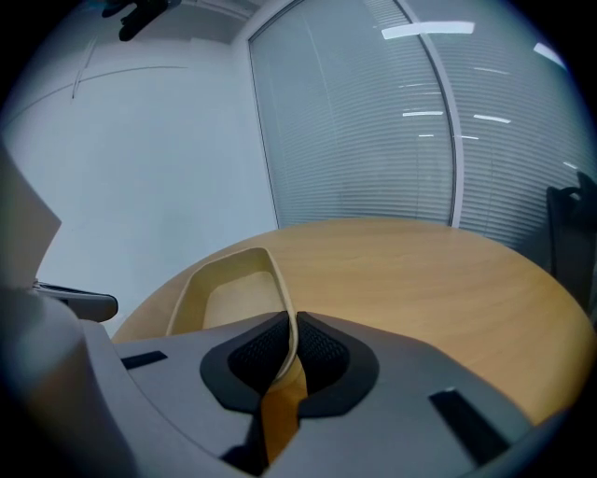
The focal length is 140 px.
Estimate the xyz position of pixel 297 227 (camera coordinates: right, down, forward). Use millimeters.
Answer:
(-8, -52, 578)

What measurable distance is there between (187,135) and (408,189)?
1.254 metres

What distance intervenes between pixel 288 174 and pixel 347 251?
2.288 ft

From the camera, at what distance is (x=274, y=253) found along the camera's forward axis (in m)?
0.368

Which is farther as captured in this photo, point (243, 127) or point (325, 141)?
point (243, 127)

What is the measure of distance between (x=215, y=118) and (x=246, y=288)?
119.2 cm

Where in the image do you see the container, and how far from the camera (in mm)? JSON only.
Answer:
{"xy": [229, 289], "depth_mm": 165}

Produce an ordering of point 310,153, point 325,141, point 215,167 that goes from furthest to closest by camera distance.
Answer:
point 215,167 > point 310,153 > point 325,141

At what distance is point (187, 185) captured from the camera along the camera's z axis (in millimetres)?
710

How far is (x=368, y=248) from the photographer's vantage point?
12.48 inches

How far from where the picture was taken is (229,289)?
16.5cm

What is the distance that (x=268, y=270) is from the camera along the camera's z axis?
0.588ft

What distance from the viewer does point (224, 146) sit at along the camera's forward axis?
2.643ft

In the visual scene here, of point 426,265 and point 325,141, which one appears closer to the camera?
point 426,265

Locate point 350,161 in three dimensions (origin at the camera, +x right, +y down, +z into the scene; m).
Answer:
(0.239, -0.368, 0.586)

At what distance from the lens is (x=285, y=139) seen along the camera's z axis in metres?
0.740

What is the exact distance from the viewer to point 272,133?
77.4 cm

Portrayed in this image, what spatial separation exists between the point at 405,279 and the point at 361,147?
0.589 m
